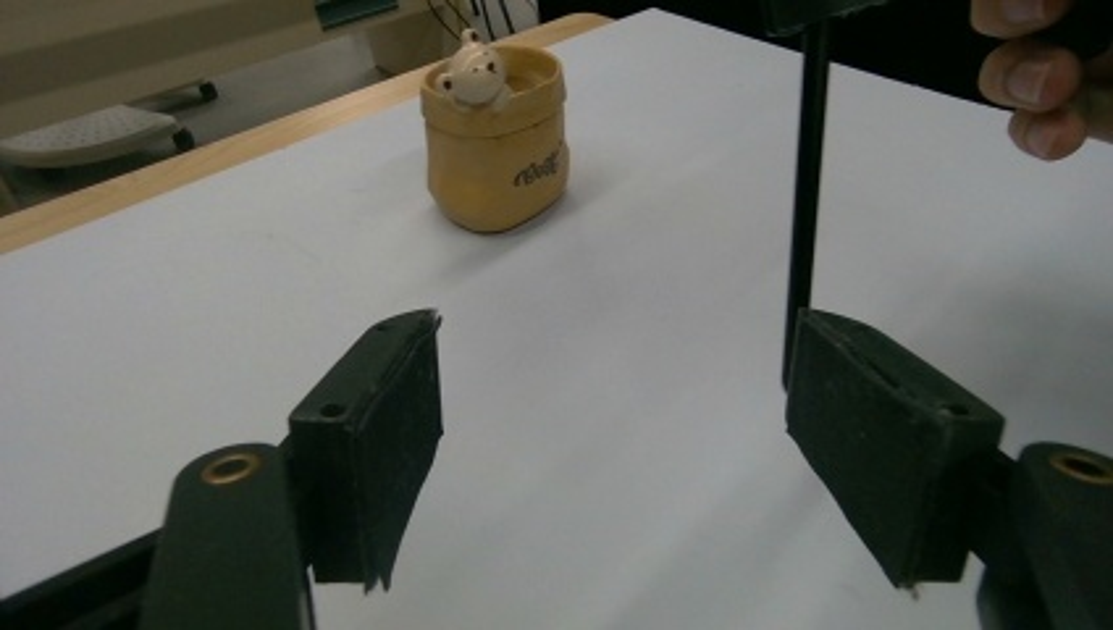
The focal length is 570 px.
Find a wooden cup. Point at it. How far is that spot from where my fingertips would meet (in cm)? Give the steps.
Where the fingertips would meet: pixel (605, 351), depth ≈ 11.4 cm
Wooden cup: pixel (500, 140), depth ≈ 29.2 cm
Ahead = object depth - fingertip depth = 29.2 - 11.4 = 17.8 cm
Right of the fingertips ≈ -3.9 cm
Down from the fingertips ≈ -9.6 cm
Distance = sqrt(ahead^2 + right^2 + down^2) = sqrt(17.8^2 + (-3.9)^2 + (-9.6)^2) = 20.6 cm
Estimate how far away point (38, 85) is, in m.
1.110
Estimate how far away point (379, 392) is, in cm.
7.6
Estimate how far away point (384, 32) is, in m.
1.892
